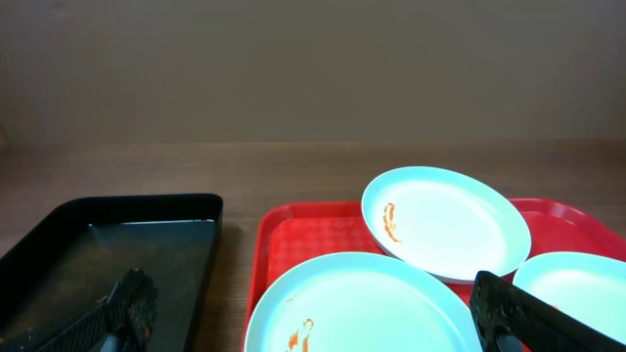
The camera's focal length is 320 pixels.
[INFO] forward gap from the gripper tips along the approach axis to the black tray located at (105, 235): 0.230 meters
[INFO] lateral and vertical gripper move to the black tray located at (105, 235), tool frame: left by 0.244 meters, then down by 0.152 meters
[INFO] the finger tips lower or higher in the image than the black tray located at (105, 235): lower
